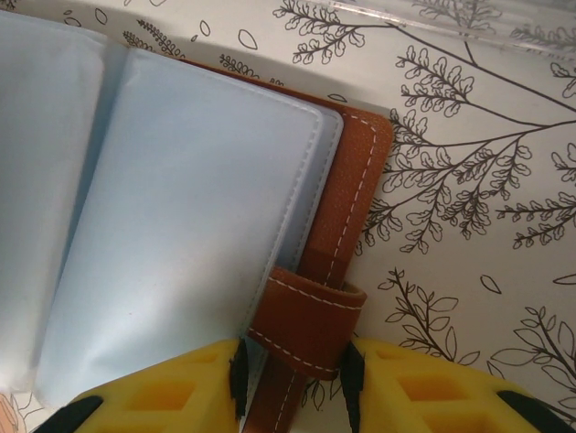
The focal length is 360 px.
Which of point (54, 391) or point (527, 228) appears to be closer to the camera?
point (527, 228)

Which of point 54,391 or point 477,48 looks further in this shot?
point 54,391

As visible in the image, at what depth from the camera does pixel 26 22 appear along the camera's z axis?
93 millimetres

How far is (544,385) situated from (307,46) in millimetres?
100

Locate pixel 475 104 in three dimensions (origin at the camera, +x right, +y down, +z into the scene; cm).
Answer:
(4.4, -2.6, 8.2)

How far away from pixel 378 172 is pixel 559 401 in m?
0.067

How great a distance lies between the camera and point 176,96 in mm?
84

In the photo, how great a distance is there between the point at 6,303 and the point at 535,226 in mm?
141

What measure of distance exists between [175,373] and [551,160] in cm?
9.4

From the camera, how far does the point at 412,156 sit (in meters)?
0.086

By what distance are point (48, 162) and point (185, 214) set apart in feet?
0.134

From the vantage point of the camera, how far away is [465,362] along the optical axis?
0.281 feet

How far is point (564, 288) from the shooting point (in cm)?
7.9

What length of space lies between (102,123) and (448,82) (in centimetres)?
8.6

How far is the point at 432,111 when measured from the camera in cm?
8.4

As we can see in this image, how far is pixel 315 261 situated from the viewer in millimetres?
86

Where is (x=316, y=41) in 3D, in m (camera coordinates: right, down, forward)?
(0.007, -0.044, 0.090)

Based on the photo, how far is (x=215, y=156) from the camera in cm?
8.3

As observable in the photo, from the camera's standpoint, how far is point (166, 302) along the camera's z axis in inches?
3.53

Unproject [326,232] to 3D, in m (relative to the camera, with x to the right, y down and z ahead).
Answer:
(0.009, 0.004, 0.085)
